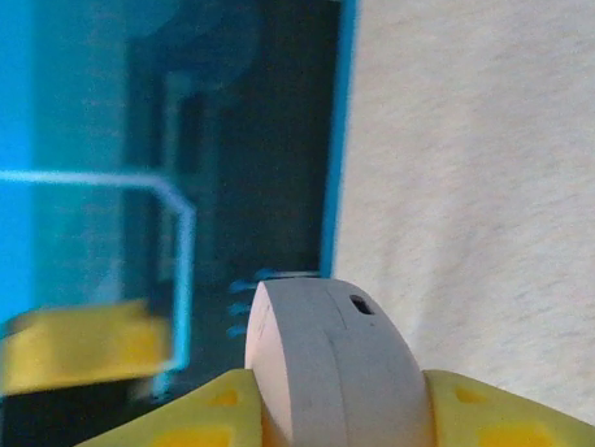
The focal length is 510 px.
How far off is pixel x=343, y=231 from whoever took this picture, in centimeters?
72.7 centimetres
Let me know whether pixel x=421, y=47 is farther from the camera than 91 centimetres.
no
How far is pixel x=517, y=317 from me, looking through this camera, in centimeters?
38.6 centimetres
